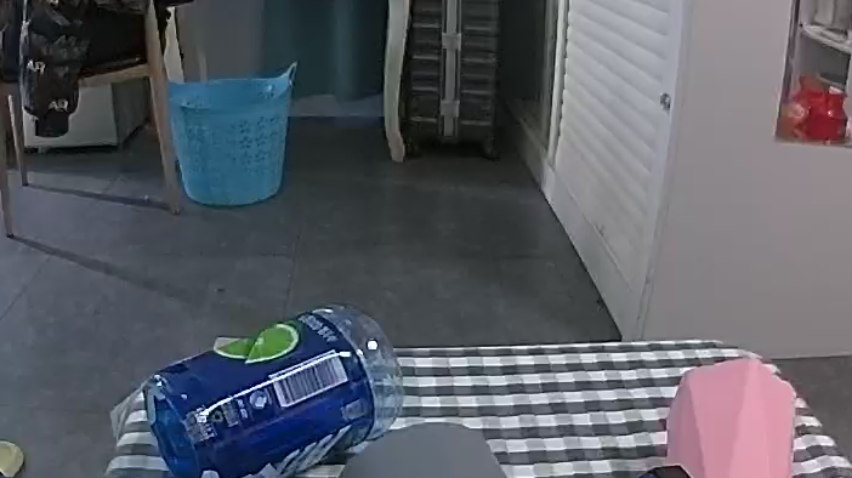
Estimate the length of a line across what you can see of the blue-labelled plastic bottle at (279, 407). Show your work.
Real size ~ 6.5 cm
Endpoints: (249, 338), (306, 468)
Size in the image = sqrt((306 - 249)**2 + (468 - 338)**2) = 142 px
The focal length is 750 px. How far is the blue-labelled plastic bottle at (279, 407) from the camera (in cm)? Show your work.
Distance = focal length * real size / size in the image = 750 * 6.5 / 142 = 34.3 cm
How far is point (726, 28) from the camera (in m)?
1.002
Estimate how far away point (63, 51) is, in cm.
150.3
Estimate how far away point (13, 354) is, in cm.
135.0
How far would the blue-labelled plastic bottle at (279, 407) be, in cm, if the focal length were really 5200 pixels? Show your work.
Distance = focal length * real size / size in the image = 5200 * 6.5 / 142 = 238.0 cm
